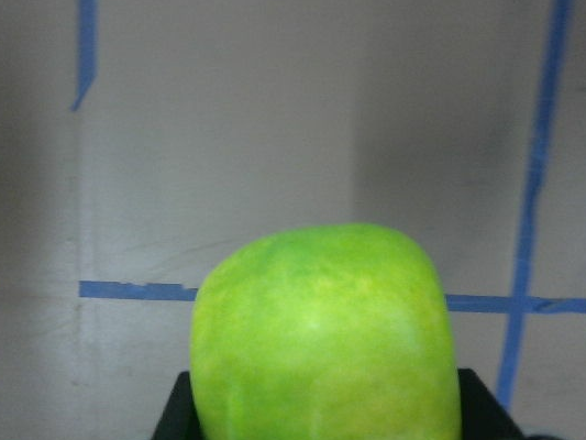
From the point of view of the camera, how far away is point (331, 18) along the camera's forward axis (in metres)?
0.259

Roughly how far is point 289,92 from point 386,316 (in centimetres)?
15.9

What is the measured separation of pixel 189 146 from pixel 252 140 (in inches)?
1.34

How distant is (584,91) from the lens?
10.47 inches

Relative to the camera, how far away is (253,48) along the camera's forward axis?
0.263m

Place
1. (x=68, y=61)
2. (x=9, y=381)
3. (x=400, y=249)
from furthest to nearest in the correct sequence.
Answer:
1. (x=9, y=381)
2. (x=68, y=61)
3. (x=400, y=249)

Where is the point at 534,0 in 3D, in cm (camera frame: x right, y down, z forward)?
(12.2, -11.1, 25.7)

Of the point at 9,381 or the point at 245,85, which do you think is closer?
the point at 245,85

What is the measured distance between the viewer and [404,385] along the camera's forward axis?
5.43 inches

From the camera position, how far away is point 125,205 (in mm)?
280

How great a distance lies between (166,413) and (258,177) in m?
0.165

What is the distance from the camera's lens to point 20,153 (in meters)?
0.275

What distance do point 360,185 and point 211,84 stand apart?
0.095 metres

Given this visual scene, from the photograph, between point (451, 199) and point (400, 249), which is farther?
point (451, 199)

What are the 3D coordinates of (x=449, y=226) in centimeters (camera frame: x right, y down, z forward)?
(8.5, 0.3, 28.1)

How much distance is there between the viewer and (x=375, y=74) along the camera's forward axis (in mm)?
265

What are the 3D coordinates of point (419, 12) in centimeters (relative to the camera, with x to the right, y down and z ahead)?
(6.4, -10.5, 25.8)

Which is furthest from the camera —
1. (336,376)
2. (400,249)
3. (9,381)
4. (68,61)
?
(9,381)

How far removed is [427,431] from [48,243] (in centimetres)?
23.1

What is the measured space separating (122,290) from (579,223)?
25.6 cm

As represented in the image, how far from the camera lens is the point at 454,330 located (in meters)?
0.294

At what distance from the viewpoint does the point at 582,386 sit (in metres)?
0.300
